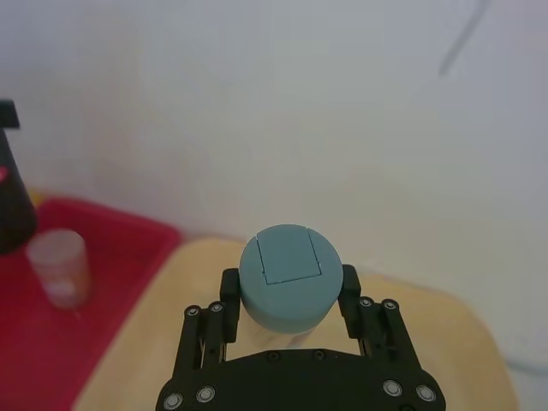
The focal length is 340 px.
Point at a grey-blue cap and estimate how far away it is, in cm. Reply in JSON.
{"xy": [288, 274], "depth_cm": 16.1}
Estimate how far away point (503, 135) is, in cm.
27.1
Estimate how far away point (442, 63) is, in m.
0.253
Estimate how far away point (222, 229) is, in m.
0.418
